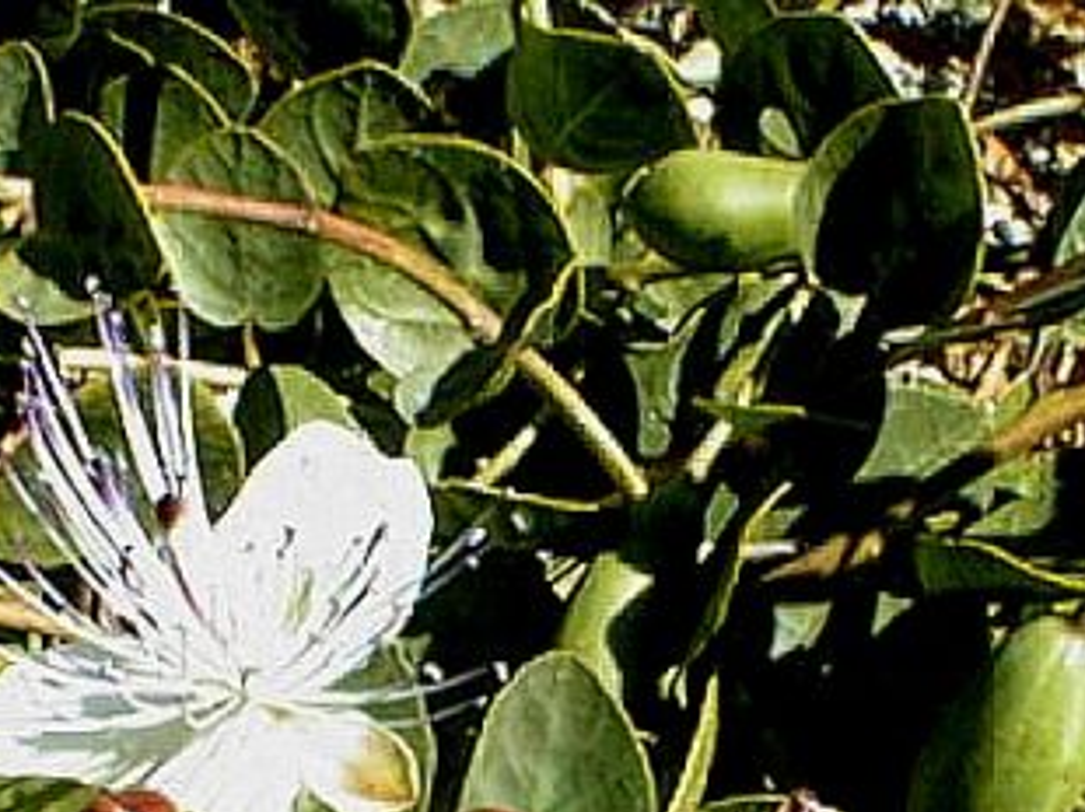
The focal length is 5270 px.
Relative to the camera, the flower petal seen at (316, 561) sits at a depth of 57.2 cm.
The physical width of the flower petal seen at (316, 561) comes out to 2.3 cm.
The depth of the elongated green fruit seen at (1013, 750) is 55.5 cm.
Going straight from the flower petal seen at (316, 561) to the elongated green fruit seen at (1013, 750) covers 7.9 cm.
